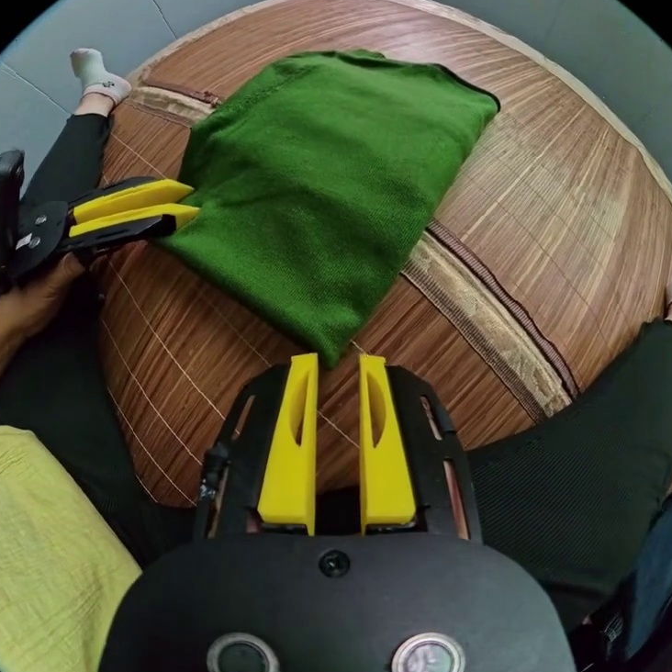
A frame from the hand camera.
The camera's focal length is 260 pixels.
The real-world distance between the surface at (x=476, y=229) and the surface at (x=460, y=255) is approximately 4cm.
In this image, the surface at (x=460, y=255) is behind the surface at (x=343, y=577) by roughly 17cm.
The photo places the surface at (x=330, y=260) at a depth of 19cm.
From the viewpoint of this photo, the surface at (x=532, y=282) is 20cm away.
